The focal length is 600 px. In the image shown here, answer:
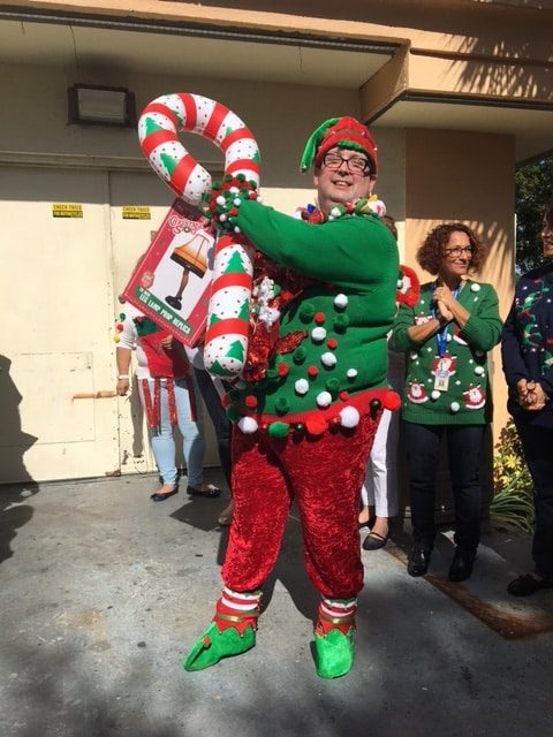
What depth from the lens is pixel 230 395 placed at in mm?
2240

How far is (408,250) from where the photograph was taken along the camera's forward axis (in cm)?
502

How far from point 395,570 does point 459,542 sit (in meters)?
0.36

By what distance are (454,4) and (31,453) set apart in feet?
14.8

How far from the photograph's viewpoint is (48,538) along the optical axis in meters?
3.64

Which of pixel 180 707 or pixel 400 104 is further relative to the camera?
pixel 400 104

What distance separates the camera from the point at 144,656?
240 centimetres

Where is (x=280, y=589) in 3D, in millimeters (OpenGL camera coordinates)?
(20, -1088, -2977)

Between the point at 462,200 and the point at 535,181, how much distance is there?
660 cm

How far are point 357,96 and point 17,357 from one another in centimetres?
338

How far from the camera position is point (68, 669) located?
2.33 meters

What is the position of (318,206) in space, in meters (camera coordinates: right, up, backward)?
(0.16, 0.60, -2.25)

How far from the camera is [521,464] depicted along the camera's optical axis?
15.5 ft

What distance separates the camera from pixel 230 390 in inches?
88.0

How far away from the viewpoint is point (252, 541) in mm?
2264

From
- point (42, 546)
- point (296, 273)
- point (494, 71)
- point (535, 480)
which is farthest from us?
point (494, 71)

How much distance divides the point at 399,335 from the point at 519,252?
349 inches

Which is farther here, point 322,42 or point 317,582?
point 322,42

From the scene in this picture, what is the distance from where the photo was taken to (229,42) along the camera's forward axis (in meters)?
3.95

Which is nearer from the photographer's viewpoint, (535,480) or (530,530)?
(535,480)

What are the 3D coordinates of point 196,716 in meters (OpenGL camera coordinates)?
(-0.27, -1.19, -2.06)

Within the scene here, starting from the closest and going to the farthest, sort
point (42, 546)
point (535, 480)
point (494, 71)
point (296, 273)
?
point (296, 273), point (535, 480), point (42, 546), point (494, 71)

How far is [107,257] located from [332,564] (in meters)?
3.26
